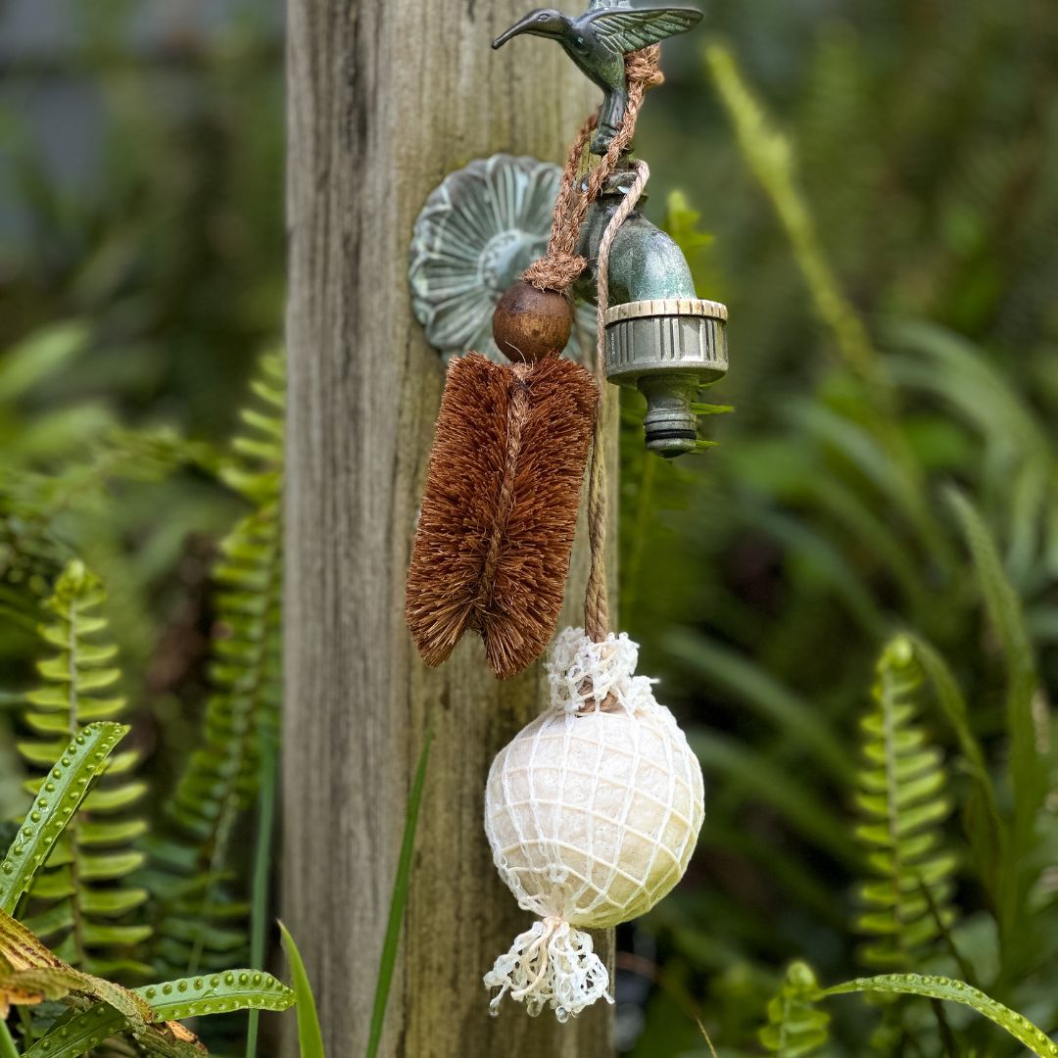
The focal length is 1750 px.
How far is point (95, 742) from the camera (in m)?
0.548
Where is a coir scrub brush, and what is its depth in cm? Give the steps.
Position in the image: (504, 494)
Opposite edges: (440, 662), (542, 294)
Apparent size = sqrt((542 - 440)^2 + (662 - 294)^2) = 382 px
Physical size: about 10.9 cm
Distance from the camera = focal length * physical size / apparent size = 1750 * 10.9 / 382 = 49.9 cm
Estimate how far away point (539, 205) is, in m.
0.596
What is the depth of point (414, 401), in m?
0.589
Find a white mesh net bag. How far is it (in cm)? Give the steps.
Position in the image: (586, 819)
Opposite edges: (557, 1016), (624, 635)
Apparent size = sqrt((624 - 557)^2 + (1016 - 635)^2) = 387 px
Physical size: about 11.0 cm
Distance from the camera = focal length * physical size / apparent size = 1750 * 11.0 / 387 = 49.7 cm
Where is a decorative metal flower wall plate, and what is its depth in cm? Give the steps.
Position in the image: (483, 250)
Opposite edges: (447, 358), (512, 155)
Apparent size = sqrt((512 - 447)^2 + (358 - 155)^2) = 213 px
Physical size: about 7.1 cm
Distance from the camera = focal length * physical size / apparent size = 1750 * 7.1 / 213 = 58.3 cm
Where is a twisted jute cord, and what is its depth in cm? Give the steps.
Position in the image: (601, 423)
Opposite edges: (593, 639), (635, 161)
Apparent size = sqrt((635 - 593)^2 + (639 - 161)^2) = 480 px
Physical size: about 14.2 cm
Distance from the camera = focal length * physical size / apparent size = 1750 * 14.2 / 480 = 51.8 cm
